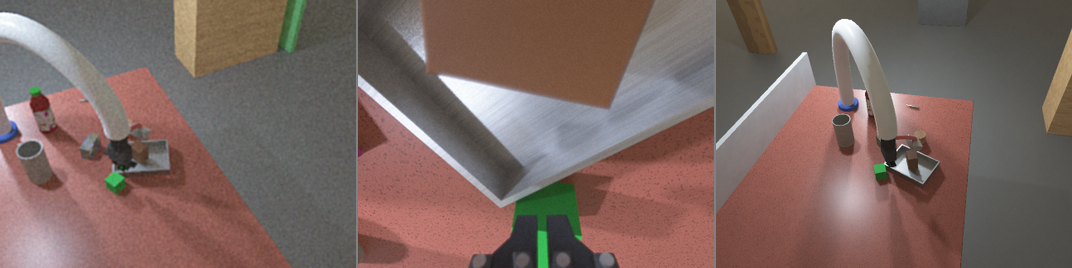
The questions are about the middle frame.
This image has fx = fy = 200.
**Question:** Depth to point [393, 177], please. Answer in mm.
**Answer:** 140 millimetres.

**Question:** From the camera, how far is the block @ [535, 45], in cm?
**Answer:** 4.0 centimetres.

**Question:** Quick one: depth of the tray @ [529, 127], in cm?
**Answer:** 11.0 centimetres.

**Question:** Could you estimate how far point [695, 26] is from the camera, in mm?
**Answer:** 81 millimetres.

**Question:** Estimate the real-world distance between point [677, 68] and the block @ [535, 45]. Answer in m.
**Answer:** 0.083 metres.

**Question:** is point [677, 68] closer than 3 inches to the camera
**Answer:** No.

